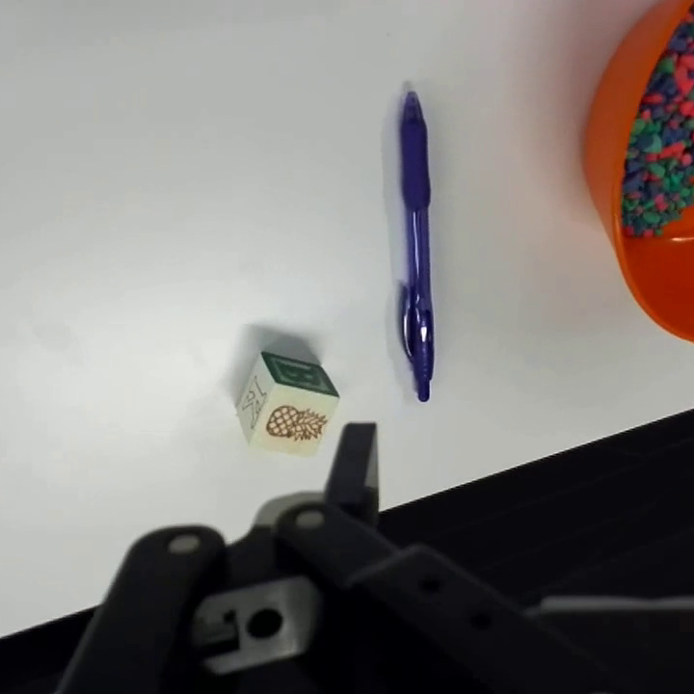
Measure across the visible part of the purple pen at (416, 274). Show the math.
True size ≈ 13.8 cm
Edge pixels: (416, 94), (417, 396)
Apparent size = √((417 - 416)² + (396 - 94)²) = 302 px
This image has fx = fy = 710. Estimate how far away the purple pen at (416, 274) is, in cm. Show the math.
Distance = focal length × true size / apparent size = 710 × 13.8 / 302 = 32.4 cm
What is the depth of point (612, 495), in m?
1.64
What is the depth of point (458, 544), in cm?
149.5
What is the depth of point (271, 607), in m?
0.11
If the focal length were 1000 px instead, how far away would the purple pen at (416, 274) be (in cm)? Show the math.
Distance = focal length × true size / apparent size = 1000 × 13.8 / 302 = 45.7 cm
